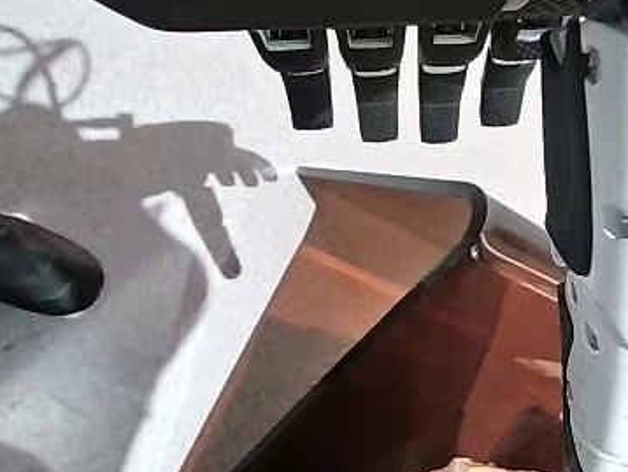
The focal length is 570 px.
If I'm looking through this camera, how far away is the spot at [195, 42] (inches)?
22.9 inches
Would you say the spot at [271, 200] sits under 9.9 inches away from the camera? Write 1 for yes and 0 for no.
0
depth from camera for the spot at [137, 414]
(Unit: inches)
22.2 inches
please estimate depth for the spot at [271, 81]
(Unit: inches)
24.1 inches
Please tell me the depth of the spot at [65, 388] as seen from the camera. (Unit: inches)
21.4 inches
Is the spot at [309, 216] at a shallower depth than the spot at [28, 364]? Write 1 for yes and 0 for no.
0
